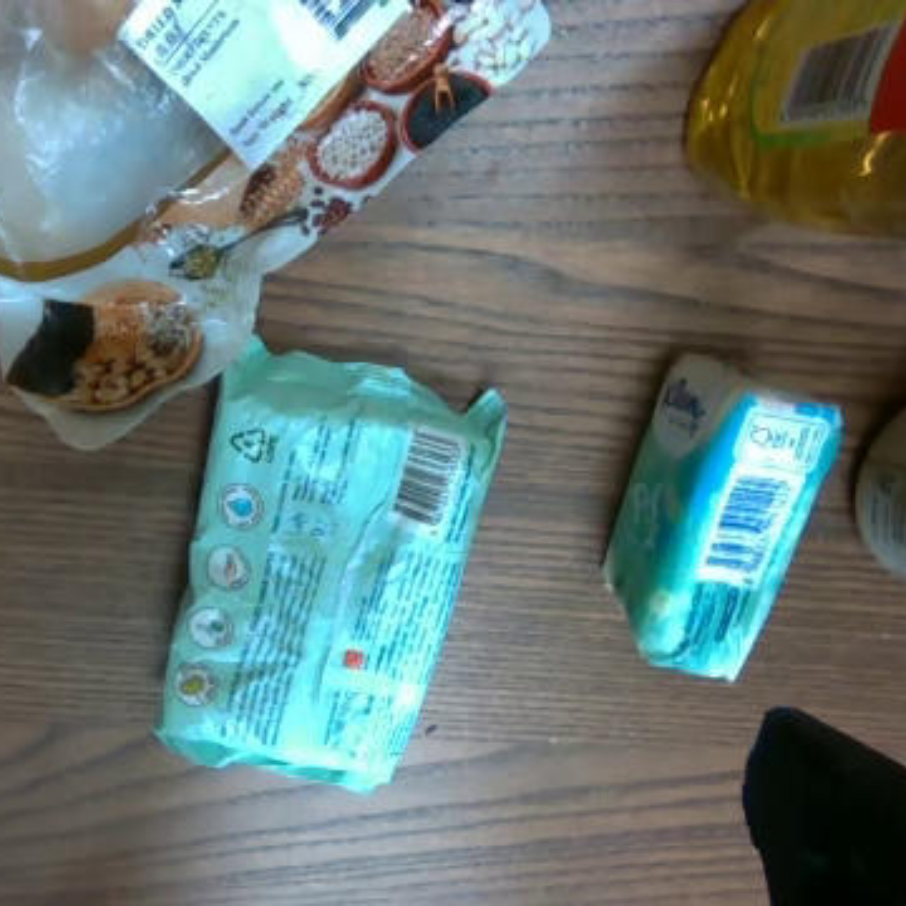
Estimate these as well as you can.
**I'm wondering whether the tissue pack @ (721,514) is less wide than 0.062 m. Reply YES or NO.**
YES

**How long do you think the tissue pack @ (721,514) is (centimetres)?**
7.5 cm

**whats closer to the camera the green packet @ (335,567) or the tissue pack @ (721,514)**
The tissue pack

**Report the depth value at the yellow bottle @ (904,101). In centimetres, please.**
13.5 cm

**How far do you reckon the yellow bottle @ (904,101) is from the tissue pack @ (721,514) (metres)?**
0.095 m

